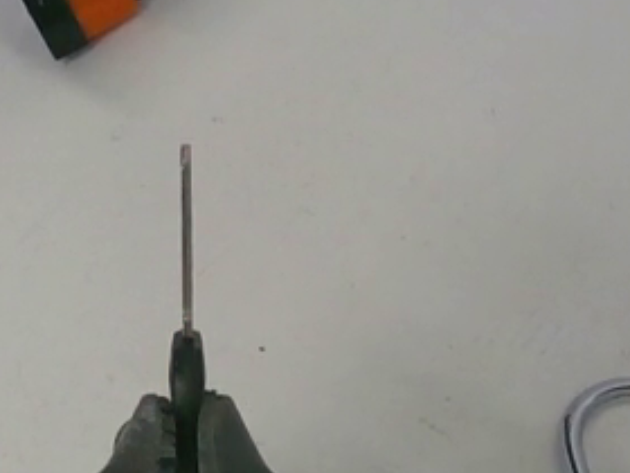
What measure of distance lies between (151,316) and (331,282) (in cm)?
6.2

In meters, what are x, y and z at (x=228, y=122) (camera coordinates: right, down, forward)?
(-0.033, -0.042, 0.328)

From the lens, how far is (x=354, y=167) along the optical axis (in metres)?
0.302

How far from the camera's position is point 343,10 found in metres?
0.343

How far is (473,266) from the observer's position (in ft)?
0.890

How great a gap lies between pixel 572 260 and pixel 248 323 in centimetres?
9.8

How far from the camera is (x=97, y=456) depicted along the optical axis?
0.875ft

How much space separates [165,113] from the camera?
0.339 metres

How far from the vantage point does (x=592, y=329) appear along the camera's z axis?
0.252 metres

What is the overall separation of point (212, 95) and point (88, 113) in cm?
5.4

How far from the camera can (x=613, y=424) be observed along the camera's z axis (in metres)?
0.237

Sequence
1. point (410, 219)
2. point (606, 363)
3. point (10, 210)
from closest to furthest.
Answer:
point (606, 363) → point (410, 219) → point (10, 210)

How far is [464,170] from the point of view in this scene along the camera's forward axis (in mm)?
291

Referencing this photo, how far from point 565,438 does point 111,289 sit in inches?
6.09

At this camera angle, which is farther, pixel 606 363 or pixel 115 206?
pixel 115 206

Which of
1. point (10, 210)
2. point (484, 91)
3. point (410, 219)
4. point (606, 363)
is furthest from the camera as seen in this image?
point (10, 210)

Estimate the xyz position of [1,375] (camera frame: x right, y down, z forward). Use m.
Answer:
(-0.109, 0.048, 0.292)

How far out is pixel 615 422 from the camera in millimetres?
237

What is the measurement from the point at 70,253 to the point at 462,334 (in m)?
0.144

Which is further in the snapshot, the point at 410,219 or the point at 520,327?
the point at 410,219

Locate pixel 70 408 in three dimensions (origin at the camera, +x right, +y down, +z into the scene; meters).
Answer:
(-0.080, 0.057, 0.279)

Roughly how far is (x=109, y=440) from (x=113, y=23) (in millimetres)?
185

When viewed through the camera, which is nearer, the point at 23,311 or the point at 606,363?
the point at 606,363
